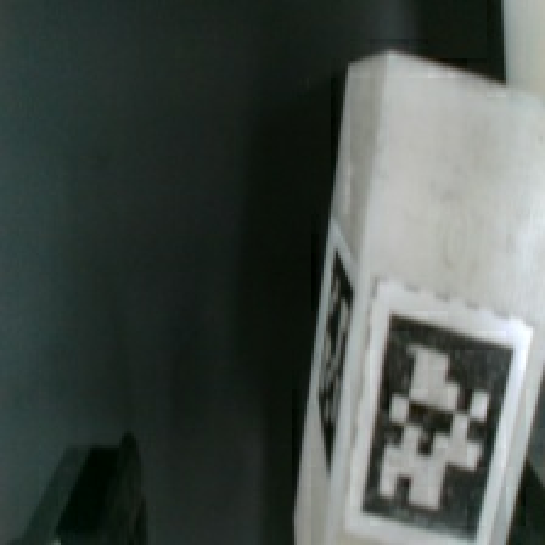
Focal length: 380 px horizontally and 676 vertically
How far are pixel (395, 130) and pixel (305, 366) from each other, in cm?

~4.6 centimeters

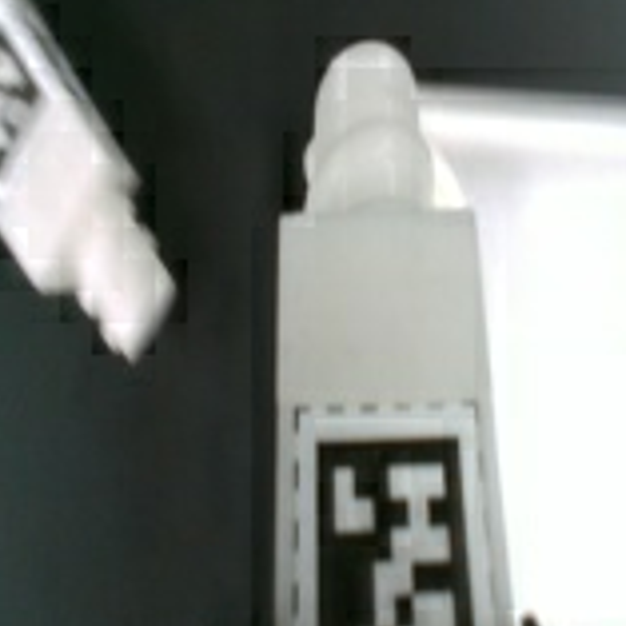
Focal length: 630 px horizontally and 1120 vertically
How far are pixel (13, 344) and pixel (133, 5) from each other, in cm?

~7.6 centimeters

